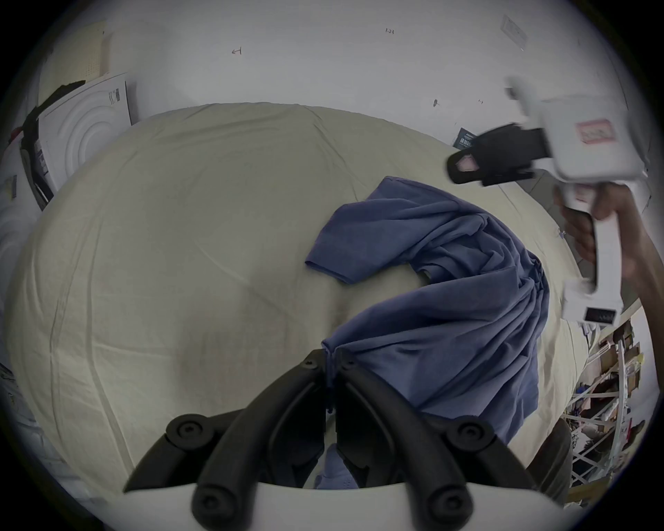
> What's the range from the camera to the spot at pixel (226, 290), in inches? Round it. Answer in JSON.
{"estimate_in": 6}
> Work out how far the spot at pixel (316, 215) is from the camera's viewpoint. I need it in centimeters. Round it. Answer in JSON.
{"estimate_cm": 21}
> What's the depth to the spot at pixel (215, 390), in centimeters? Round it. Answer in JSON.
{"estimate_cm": 10}
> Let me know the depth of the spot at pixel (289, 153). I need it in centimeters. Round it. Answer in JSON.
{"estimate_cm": 29}
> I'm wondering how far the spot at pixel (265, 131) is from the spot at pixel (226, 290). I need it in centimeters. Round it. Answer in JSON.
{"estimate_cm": 36}
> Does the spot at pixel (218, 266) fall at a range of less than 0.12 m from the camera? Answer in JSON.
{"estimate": false}
